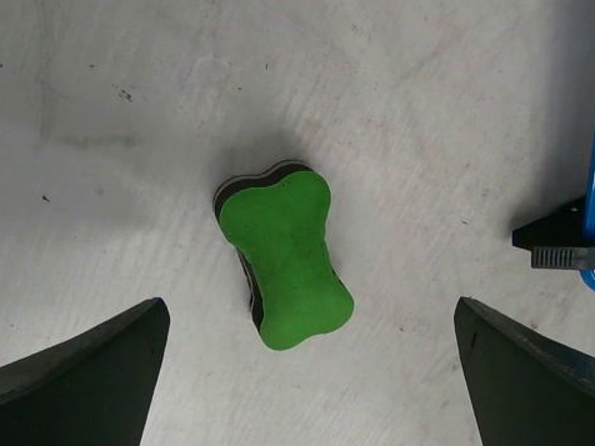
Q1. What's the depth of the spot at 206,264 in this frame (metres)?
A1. 0.19 metres.

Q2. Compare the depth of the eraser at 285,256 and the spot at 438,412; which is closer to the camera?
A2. The eraser at 285,256.

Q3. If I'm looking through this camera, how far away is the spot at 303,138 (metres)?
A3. 0.18 metres.

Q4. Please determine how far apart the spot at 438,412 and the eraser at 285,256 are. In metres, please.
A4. 0.16 metres.

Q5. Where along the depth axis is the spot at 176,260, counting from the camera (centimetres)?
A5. 19 centimetres.

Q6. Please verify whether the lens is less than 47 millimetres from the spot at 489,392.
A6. No.

